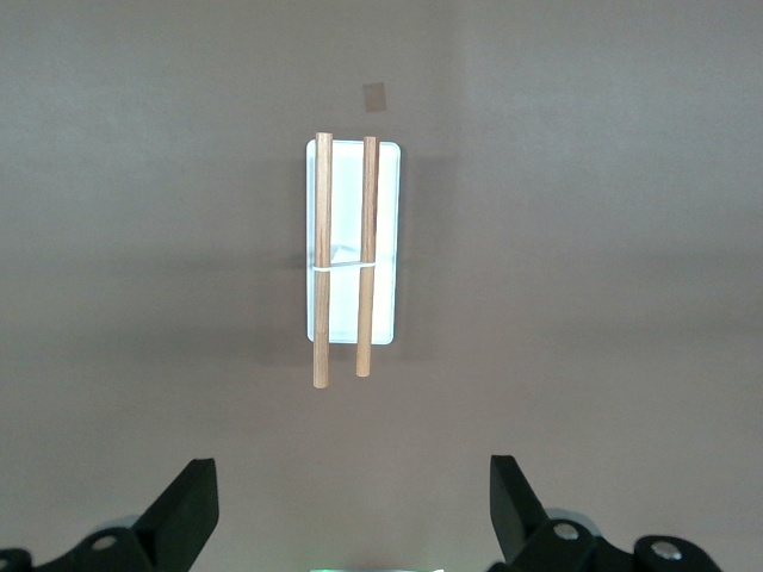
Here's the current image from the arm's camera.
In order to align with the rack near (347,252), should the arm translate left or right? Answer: left
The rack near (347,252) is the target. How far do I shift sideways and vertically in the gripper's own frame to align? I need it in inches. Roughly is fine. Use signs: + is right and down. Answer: [-1, -3]
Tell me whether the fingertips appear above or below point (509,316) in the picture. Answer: below
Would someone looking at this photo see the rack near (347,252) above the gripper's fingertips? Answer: yes
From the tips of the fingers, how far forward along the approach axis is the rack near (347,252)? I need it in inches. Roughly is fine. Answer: 14
